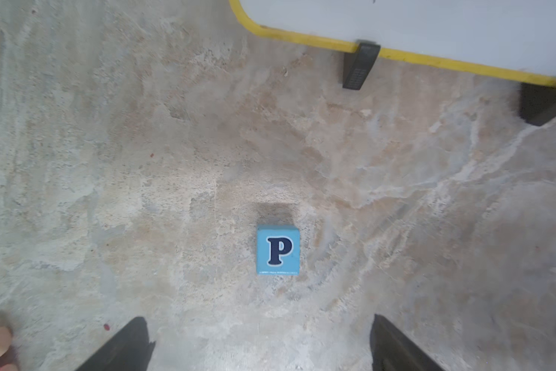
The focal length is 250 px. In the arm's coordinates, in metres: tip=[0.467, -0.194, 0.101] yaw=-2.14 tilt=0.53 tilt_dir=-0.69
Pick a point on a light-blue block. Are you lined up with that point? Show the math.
Light-blue block: at (277, 238)
Spot straight below the gripper: (253, 265)
Offset right in the image ≈ 0.015 m
Offset up in the image ≈ 0.020 m
Image right, in the arm's axes = (cos(yaw), sin(yaw)) = (cos(-2.14), sin(-2.14)) = (-0.539, -0.842)
Image up, in the arm's axes = (-sin(yaw), cos(yaw)) = (0.842, -0.539)
Move = offset right × image right + offset up × image up = 0.015 × (-0.539, -0.842) + 0.020 × (0.842, -0.539) = (0.009, -0.023) m
New position = tip + move = (0.467, -0.194) + (0.009, -0.023) = (0.476, -0.217) m
Length of the move = √(0.009² + (-0.023)²) = 0.025 m
Lined up (within 0.02 m)? 0.025 ≥ 0.02, so no
